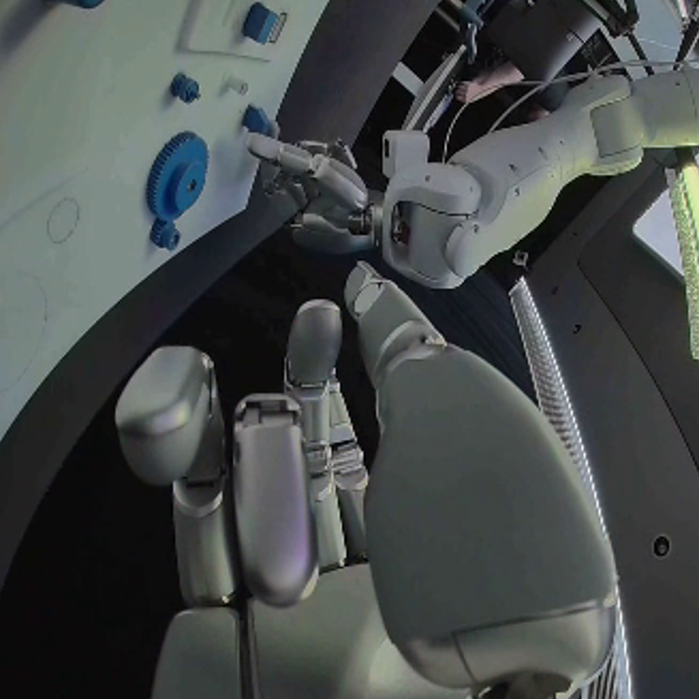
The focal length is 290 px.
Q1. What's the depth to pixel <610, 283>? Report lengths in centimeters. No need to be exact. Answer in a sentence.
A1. Pixel <610, 283> is at a depth of 153 centimeters.

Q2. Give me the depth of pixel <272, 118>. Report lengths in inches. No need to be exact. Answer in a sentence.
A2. Along the camera's viewing axis, pixel <272, 118> is 12 inches out.

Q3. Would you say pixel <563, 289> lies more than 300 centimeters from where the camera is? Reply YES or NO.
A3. NO

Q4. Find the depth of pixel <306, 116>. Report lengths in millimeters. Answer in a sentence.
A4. Pixel <306, 116> appears at a camera distance of 382 millimeters.

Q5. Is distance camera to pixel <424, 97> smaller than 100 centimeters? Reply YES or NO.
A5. NO

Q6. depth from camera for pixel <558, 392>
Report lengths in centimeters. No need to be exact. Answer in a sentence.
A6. The camera is separated from pixel <558, 392> by 162 centimeters.

